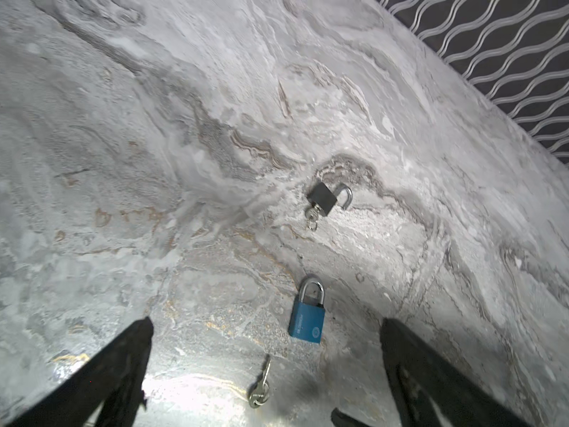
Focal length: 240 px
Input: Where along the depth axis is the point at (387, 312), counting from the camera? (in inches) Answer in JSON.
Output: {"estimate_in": 13.3}
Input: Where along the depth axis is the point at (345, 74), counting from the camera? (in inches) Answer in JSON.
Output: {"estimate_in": 14.7}
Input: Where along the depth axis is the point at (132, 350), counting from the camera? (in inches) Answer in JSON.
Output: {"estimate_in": 3.3}
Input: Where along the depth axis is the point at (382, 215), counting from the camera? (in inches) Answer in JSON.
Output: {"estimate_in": 14.2}
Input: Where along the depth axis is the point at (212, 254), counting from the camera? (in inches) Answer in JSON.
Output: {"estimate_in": 9.8}
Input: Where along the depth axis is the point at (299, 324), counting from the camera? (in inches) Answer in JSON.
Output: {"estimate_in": 10.5}
